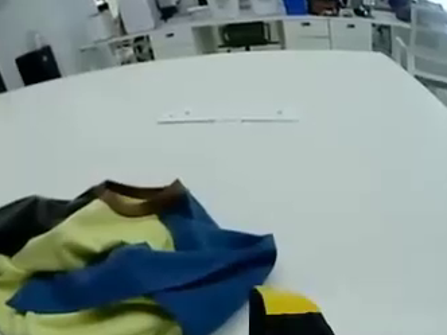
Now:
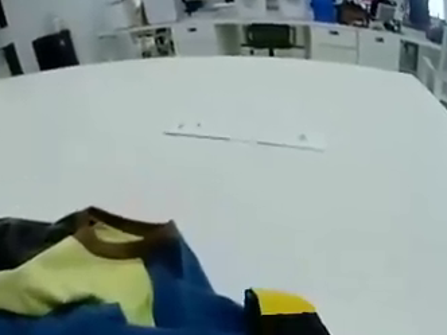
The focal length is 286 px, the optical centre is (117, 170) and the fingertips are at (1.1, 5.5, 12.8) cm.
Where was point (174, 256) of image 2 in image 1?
[184, 205]
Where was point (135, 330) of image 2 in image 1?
[165, 254]
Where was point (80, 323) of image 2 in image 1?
[116, 260]
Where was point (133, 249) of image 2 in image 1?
[149, 207]
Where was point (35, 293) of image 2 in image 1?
[71, 247]
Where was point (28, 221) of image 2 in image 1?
[50, 199]
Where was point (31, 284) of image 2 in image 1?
[67, 239]
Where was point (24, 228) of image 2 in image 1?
[49, 203]
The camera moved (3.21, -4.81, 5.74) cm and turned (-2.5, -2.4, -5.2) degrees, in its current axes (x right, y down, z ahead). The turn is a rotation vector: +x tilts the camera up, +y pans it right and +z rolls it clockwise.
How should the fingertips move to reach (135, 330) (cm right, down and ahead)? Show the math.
Match in image 1: (165, 254)
Lens distortion: too large to triangulate
Depth by eye ~ 18.0 cm
Right of the camera ~ 1.3 cm
Down from the camera ~ 11.4 cm
From the fingertips = (right, down, depth) - fingertips = (1.3, 11.4, 18.0) - (1.1, 5.5, 12.8) = (0.2, 5.9, 5.2) cm
Is that point where the fingertips would close? no
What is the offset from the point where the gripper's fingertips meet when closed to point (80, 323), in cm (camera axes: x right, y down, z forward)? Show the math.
Match in image 1: (116, 260)
Lens distortion: too large to triangulate
Depth by eye ~ 19.7 cm
Right of the camera ~ -2.9 cm
Down from the camera ~ 11.9 cm
From the fingertips = (right, down, depth) - fingertips = (-2.9, 11.9, 19.7) - (1.1, 5.5, 12.8) = (-4.0, 6.4, 6.9) cm
Is that point where the fingertips would close? no
